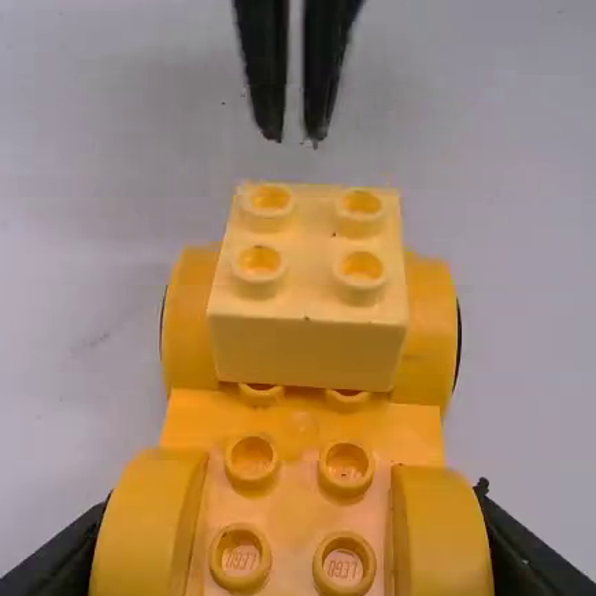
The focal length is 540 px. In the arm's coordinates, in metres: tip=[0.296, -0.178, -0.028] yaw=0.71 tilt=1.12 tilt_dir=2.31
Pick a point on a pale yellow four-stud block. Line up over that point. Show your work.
Pale yellow four-stud block: pixel (308, 354)
Going straight down, the gripper lands at: (289, 528)
Offset right in the picture ~ 0.005 m
Offset up in the picture ~ 0.021 m
Picture right, in the arm's axes = (cos(yaw), sin(yaw)) = (cos(0.71), sin(0.71)) = (0.758, 0.652)
Picture up, in the arm's axes = (-sin(yaw), cos(yaw)) = (-0.652, 0.758)
Move = offset right * picture right + offset up * picture up = 0.005 * (0.758, 0.652) + 0.021 * (-0.652, 0.758) = (-0.010, 0.019) m
Target = tip + move = (0.296, -0.178) + (-0.010, 0.019) = (0.286, -0.159) m
Length of the move = sqrt((-0.010)**2 + 0.019**2) = 0.021 m
Lined up already (within 0.02 m)? 0.021 >= 0.02, so no
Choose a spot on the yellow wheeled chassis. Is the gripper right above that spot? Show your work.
Yellow wheeled chassis: pixel (152, 561)
Going straight down, the gripper lands at: (289, 528)
Offset right in the picture ~ -0.018 m
Offset up in the picture ~ -0.011 m
Picture right, in the arm's axes = (cos(yaw), sin(yaw)) = (cos(0.71), sin(0.71)) = (0.758, 0.652)
Picture up, in the arm's axes = (-sin(yaw), cos(yaw)) = (-0.652, 0.758)
Move = offset right * picture right + offset up * picture up = -0.018 * (0.758, 0.652) + (-0.011) * (-0.652, 0.758) = (-0.006, -0.020) m
Target = tip + move = (0.296, -0.178) + (-0.006, -0.020) = (0.290, -0.198) m
Length of the move = sqrt((-0.006)**2 + (-0.020)**2) = 0.021 m
Lined up (within 0.02 m)? 0.021 >= 0.02, so no
